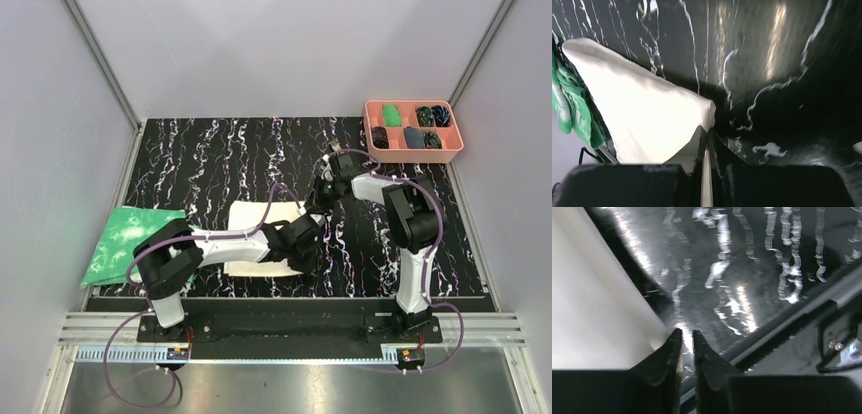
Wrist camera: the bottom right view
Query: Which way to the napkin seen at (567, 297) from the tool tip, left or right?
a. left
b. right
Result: a
